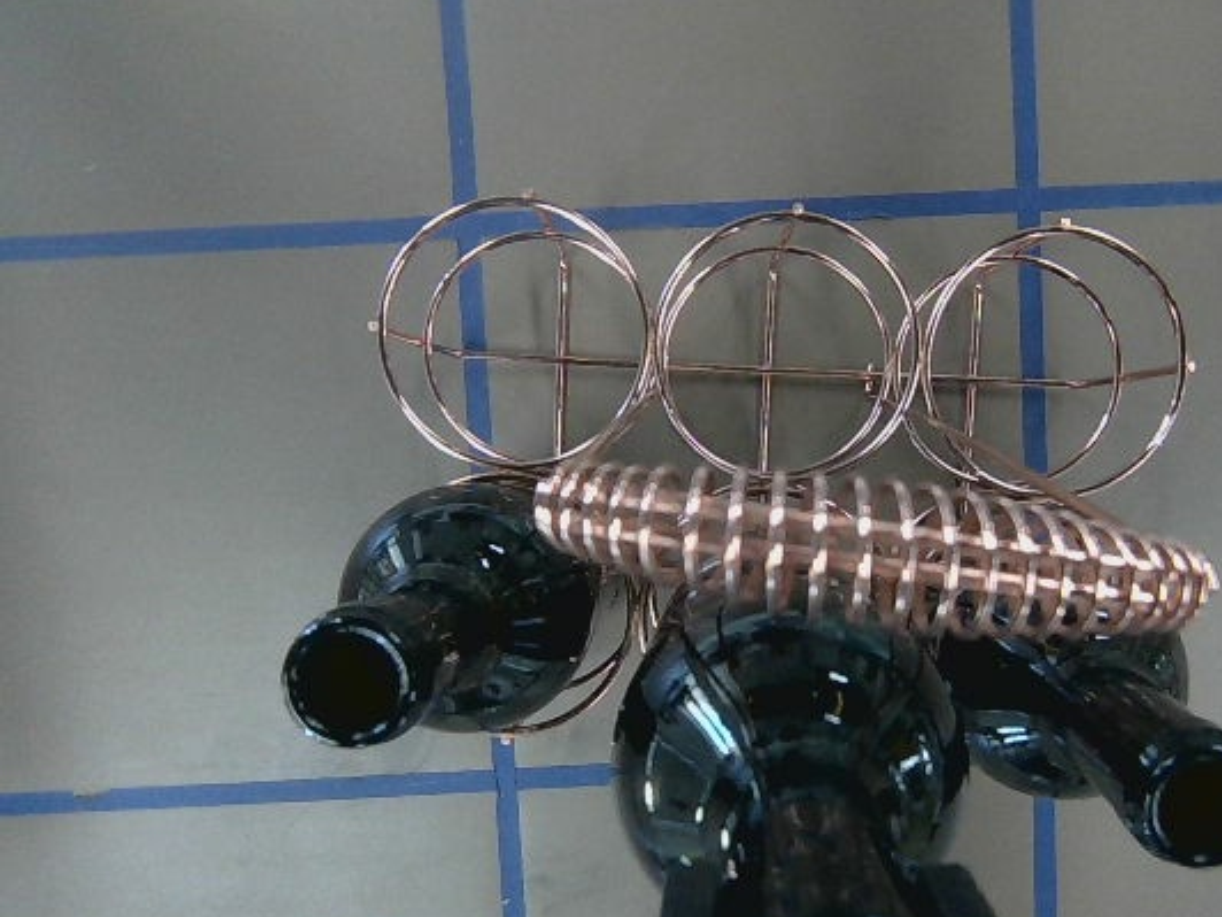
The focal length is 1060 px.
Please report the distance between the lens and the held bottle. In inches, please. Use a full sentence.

The photo places the held bottle at a depth of 7.2in.

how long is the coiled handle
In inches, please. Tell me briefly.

The longest side of the coiled handle is approximately 3.7in.

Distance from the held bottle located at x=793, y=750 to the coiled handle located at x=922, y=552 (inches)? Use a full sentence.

The segment joining the coiled handle and the held bottle has a length of 2.3in.

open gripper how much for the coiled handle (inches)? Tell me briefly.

Width-wise, the coiled handle comes in at 0.7in.

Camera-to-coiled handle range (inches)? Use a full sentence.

The photo places the coiled handle at a depth of 5.4in.

